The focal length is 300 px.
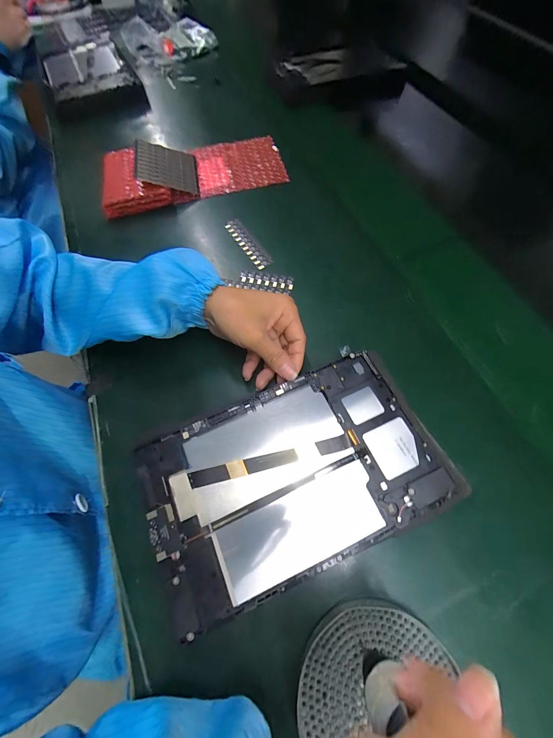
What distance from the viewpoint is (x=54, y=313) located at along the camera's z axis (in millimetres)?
302

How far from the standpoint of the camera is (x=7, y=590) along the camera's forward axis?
0.22 metres

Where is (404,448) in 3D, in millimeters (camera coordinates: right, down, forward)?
(111, 69, 257)

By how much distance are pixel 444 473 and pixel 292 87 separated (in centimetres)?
74.9

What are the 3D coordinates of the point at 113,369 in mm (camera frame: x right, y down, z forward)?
(-185, 1, 337)

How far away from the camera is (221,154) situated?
0.48 meters

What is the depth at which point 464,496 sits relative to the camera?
25.1 cm

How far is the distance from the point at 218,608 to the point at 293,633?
0.06 meters

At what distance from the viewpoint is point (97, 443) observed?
0.30 meters

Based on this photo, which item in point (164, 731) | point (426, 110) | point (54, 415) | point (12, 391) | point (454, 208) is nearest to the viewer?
point (164, 731)

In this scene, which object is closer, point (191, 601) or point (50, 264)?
point (191, 601)

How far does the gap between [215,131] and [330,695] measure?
3.015 ft

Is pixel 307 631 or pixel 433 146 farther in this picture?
pixel 433 146

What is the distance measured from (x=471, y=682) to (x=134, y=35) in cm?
107.2

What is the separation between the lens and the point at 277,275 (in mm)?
370

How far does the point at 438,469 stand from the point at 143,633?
271 millimetres

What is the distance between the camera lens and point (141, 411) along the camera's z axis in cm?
31.1

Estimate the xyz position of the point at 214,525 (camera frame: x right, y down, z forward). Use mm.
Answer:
(-49, 125, 238)

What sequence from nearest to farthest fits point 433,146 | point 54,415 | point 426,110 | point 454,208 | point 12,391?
point 12,391
point 54,415
point 426,110
point 433,146
point 454,208

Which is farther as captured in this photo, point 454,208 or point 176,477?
point 454,208

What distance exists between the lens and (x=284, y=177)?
0.44m

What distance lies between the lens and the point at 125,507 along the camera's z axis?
266 mm

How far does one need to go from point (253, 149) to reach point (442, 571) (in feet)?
1.92
